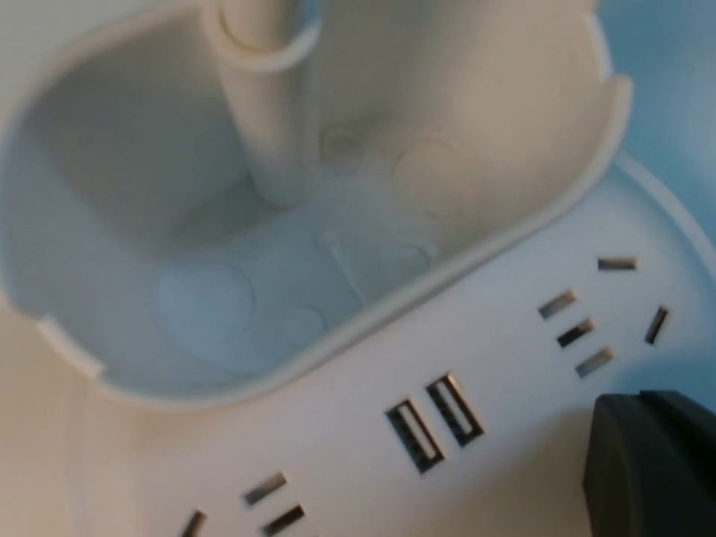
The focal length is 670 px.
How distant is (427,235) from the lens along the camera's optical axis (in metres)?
0.141

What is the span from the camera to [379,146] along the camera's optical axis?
0.143 m

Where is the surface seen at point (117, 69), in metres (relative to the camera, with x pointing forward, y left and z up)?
(0.093, 0.032, 0.027)

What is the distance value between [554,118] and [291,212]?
0.184 ft

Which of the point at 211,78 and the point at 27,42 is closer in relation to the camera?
the point at 211,78

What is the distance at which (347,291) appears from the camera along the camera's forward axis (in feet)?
0.457

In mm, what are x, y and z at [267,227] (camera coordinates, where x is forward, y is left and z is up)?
(140, 19, 9)

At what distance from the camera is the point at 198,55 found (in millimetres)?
99

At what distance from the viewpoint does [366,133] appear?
0.143m

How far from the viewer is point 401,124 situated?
0.142 meters

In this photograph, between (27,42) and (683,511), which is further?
(27,42)

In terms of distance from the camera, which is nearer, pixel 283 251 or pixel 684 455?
pixel 684 455

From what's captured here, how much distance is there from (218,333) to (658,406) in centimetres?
8.1

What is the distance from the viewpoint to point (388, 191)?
0.468 feet

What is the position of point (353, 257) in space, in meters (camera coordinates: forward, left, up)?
(0.140, 0.001, 0.002)

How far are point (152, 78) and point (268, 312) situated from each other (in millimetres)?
55

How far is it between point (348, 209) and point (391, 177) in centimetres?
1.1

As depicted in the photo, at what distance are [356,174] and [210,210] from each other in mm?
31

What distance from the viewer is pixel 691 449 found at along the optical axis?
96mm

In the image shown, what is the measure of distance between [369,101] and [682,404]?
0.081 m

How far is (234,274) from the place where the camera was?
0.452 feet
